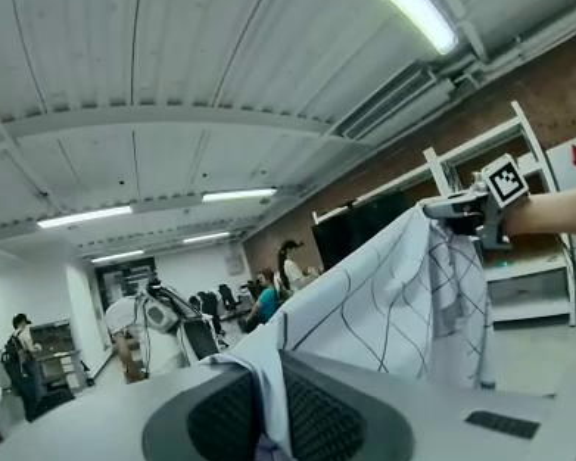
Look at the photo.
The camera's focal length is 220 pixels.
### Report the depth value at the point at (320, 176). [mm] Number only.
4212

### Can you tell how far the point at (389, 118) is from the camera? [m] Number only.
2.415

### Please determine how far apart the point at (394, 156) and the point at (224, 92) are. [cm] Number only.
242.6

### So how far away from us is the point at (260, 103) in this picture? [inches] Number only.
81.5

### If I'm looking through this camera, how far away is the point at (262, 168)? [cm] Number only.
350.1

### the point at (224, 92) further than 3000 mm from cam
No.

